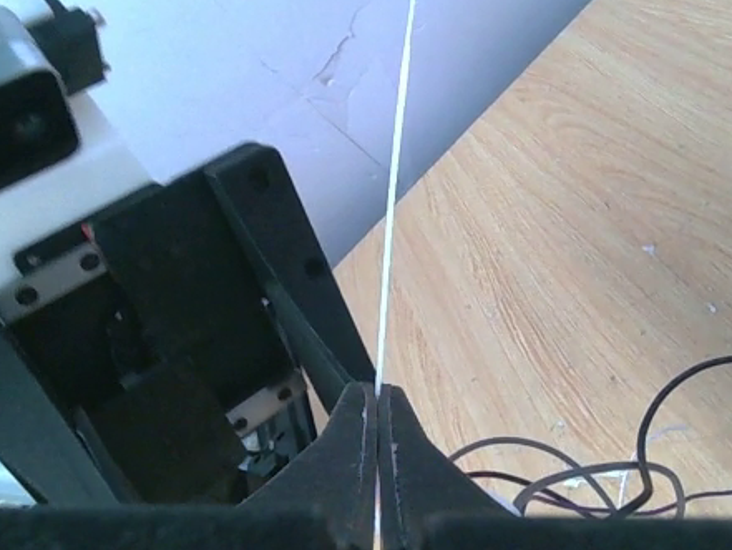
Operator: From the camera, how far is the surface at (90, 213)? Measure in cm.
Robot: 19.9 centimetres.
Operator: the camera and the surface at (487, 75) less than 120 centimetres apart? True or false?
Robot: True.
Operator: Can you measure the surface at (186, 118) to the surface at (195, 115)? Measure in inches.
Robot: 0.3 inches.
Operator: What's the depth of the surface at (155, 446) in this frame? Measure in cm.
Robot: 21.3 centimetres.
